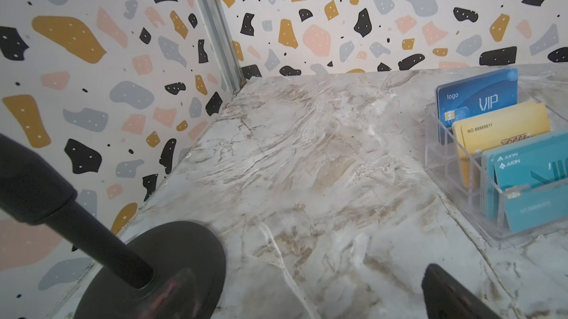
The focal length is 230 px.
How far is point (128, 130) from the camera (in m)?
0.32
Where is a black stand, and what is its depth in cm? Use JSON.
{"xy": [166, 293], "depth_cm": 7.9}
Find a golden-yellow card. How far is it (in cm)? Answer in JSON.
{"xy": [499, 127], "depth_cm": 20.3}
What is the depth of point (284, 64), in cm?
51.1
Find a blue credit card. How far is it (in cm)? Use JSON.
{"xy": [549, 166], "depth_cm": 18.4}
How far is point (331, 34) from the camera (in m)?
0.46
